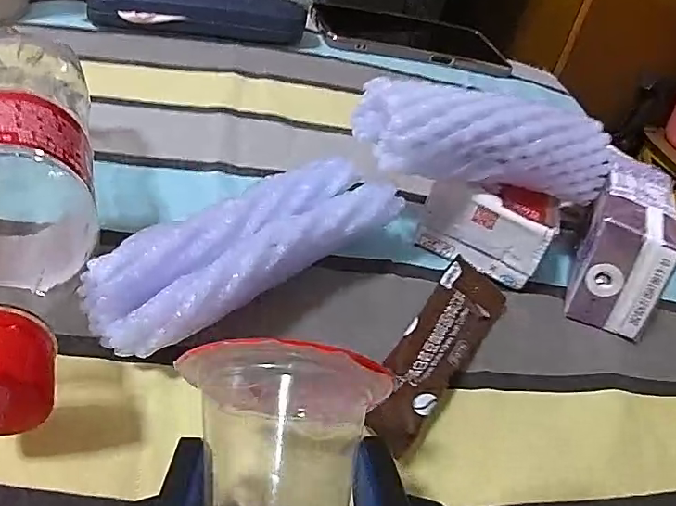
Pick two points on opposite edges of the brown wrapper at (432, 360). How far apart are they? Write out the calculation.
True size ≈ 2.3 cm
Edges: (400, 340), (458, 377)
Size in the image = sqrt((458 - 400)^2 + (377 - 340)^2) = 69 px
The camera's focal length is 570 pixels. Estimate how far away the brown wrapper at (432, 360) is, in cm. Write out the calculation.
Distance from the camera = focal length * true size / size in the image = 570 * 2.3 / 69 = 19.0 cm
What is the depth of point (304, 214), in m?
0.178
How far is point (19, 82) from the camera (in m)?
0.155
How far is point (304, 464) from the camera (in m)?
0.119
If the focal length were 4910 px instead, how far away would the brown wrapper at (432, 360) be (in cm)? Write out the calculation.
Distance from the camera = focal length * true size / size in the image = 4910 * 2.3 / 69 = 163.7 cm
